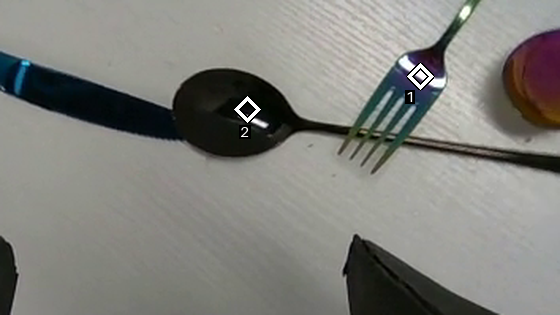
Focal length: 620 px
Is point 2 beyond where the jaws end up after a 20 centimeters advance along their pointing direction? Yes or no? no
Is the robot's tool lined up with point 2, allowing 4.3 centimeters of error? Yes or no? no
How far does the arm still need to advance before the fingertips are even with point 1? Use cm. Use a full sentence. To be level with point 1, the gripper must still advance 12.6 centimeters.
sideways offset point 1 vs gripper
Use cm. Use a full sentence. The off-center distance of point 1 from the gripper centerline is 9.9 centimeters to the right.
